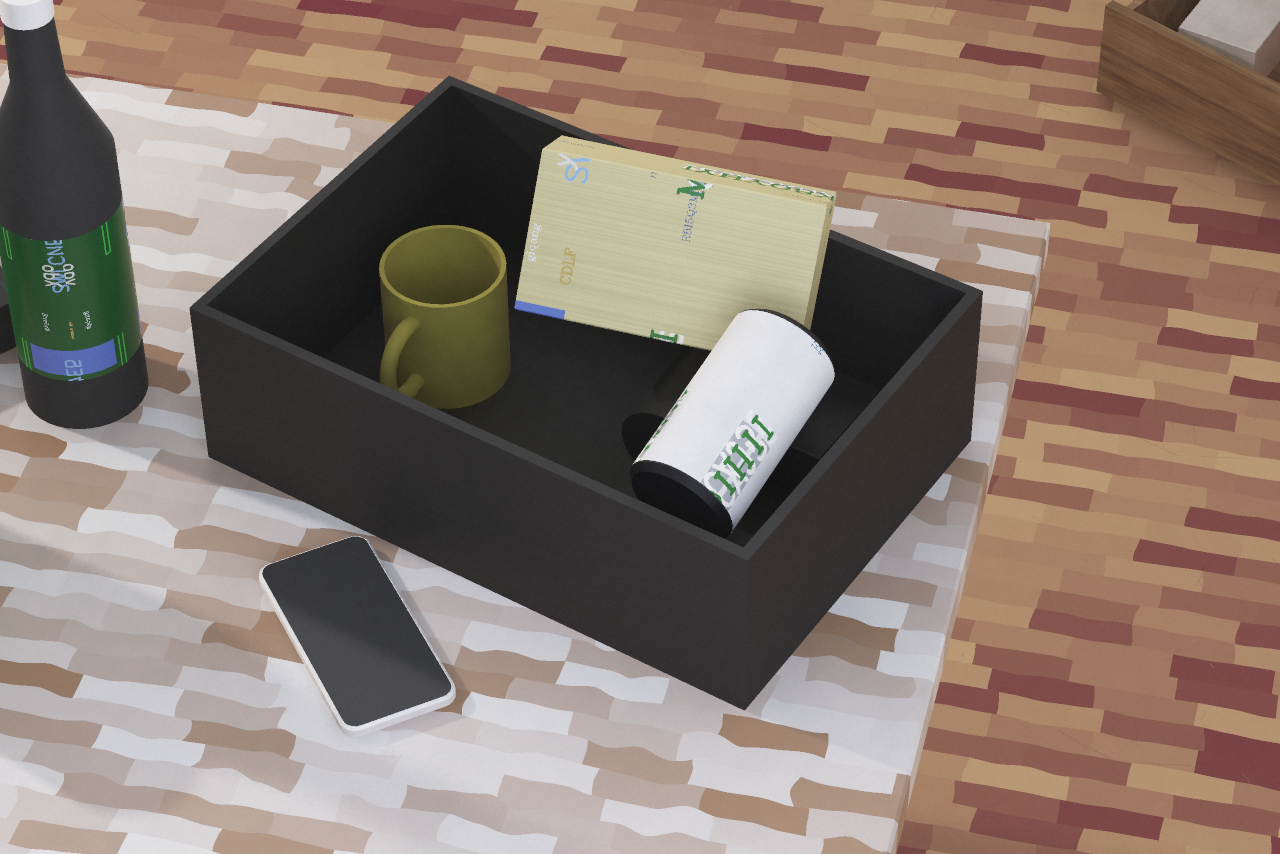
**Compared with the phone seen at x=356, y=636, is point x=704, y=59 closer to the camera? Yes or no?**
No.

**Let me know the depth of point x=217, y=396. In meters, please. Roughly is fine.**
Depth: 2.0 m.

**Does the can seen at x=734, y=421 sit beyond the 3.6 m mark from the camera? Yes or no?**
No.

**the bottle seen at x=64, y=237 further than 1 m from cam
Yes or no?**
Yes.

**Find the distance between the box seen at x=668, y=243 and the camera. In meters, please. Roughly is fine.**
It's 2.0 m away.

